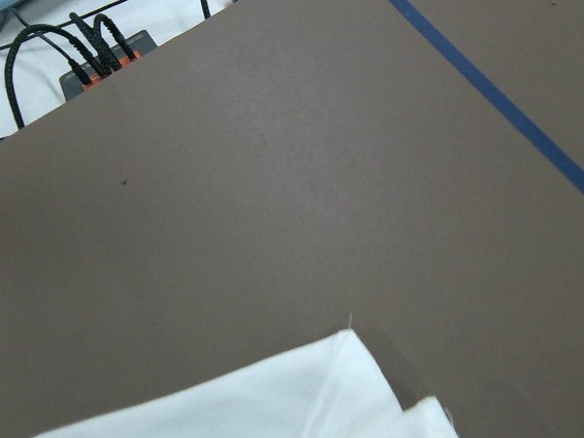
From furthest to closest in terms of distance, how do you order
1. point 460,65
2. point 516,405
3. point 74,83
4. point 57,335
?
point 74,83
point 460,65
point 57,335
point 516,405

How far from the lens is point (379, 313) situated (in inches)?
9.78

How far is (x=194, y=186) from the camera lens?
0.291 meters

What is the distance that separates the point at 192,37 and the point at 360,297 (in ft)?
0.705

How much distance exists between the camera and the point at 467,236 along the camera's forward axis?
25.7 centimetres

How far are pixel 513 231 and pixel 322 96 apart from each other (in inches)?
5.47

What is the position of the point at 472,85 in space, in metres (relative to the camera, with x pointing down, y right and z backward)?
(-0.083, 0.111, -0.290)

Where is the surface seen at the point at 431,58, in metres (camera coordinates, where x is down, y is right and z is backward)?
(-0.103, 0.089, -0.300)

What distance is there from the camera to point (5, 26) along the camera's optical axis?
1.640 feet

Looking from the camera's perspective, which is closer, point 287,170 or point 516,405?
point 516,405

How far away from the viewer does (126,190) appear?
0.296 metres

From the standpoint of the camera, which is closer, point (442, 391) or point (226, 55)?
point (442, 391)

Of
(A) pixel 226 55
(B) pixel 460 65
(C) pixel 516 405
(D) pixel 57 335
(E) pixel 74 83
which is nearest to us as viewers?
(C) pixel 516 405

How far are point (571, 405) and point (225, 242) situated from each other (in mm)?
192

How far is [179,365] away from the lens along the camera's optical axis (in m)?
0.253

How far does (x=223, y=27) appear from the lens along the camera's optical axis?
0.332 m

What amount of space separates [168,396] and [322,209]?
0.421ft

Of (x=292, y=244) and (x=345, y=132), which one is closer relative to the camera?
(x=292, y=244)

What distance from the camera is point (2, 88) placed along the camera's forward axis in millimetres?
476

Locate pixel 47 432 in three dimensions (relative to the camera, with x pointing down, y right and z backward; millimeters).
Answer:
(110, -126, -249)

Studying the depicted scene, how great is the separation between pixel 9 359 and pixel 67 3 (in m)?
0.394

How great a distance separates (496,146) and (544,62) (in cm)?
6.8

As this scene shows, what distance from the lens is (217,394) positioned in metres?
0.244
